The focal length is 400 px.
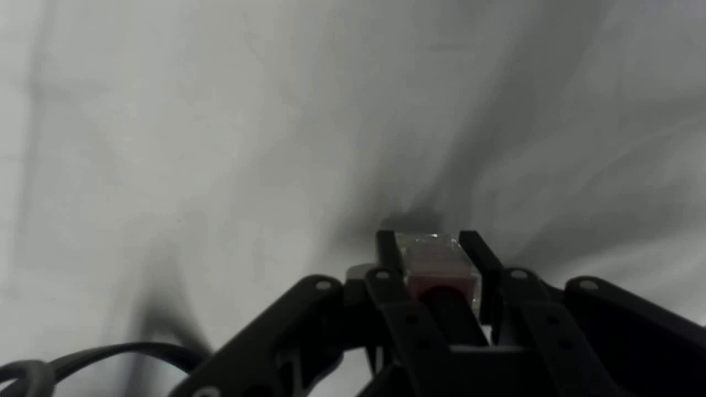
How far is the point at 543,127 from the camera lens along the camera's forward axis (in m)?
0.166

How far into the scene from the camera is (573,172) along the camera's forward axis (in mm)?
170

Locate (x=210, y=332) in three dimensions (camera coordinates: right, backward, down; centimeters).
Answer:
(-7.4, -20.6, 6.7)

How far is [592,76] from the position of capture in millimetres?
159

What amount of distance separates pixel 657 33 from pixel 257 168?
0.167 m

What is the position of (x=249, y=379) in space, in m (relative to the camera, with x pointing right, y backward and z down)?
(-0.022, -0.084, 0.037)

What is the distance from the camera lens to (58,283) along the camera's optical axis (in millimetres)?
206

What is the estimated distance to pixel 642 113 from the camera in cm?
16.1

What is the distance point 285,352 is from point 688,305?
0.609 ft

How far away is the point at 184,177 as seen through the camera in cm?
18.5

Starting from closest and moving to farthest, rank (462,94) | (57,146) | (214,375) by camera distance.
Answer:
(214,375) → (462,94) → (57,146)

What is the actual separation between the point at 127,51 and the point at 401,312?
0.518ft

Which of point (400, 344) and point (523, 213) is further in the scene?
point (523, 213)

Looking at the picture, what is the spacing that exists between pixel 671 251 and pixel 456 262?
0.102m

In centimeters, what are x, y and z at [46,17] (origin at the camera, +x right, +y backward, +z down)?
(-13.0, -17.0, -7.7)

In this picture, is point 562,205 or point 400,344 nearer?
point 400,344

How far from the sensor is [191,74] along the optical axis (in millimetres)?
172

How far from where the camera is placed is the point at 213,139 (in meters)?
0.179

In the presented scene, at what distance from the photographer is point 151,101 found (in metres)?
0.176

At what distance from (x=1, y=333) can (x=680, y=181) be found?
1.101 ft

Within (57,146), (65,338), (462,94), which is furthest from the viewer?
(65,338)

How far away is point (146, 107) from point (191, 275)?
8.1 cm

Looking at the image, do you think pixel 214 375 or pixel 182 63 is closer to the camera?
pixel 214 375
